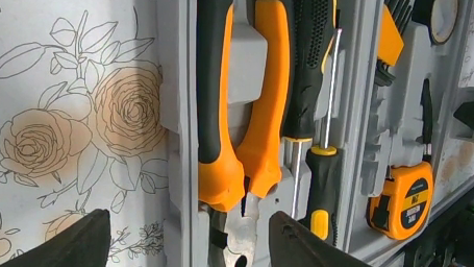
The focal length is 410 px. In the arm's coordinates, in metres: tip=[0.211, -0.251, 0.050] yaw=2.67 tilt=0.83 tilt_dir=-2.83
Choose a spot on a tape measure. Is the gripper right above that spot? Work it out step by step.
Tape measure: at (399, 212)
Going straight down, the gripper lands at: (132, 184)
Offset right in the picture ≈ 0.196 m
Offset up in the picture ≈ -0.059 m
Picture right, in the arm's axes = (cos(yaw), sin(yaw)) = (cos(2.67), sin(2.67)) = (-0.891, 0.454)
Picture up, in the arm's axes = (-sin(yaw), cos(yaw)) = (-0.454, -0.891)
Move = offset right × picture right + offset up × picture up = 0.196 × (-0.891, 0.454) + (-0.059) × (-0.454, -0.891) = (-0.148, 0.142) m
Goal = tip + move = (0.211, -0.251) + (-0.148, 0.142) = (0.063, -0.109) m
Distance to move = √((-0.148)² + 0.142²) = 0.205 m
Lined up (within 0.02 m)? 0.205 ≥ 0.02, so no
